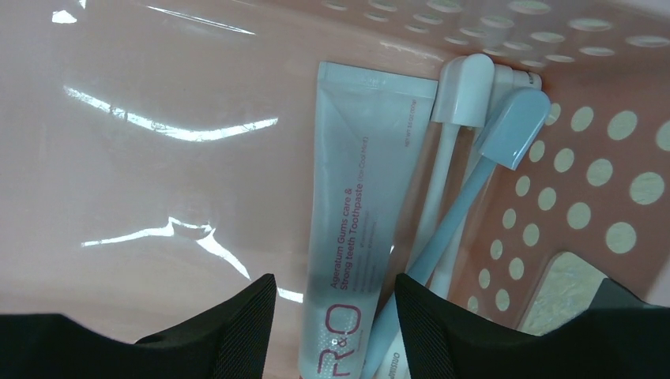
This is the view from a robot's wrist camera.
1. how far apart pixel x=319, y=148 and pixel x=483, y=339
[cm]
9.5
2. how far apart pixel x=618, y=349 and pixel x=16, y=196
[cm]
21.9
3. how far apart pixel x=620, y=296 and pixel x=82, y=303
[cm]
22.9
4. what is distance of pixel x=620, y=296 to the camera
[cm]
9.1
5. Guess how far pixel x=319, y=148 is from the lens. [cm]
14.2
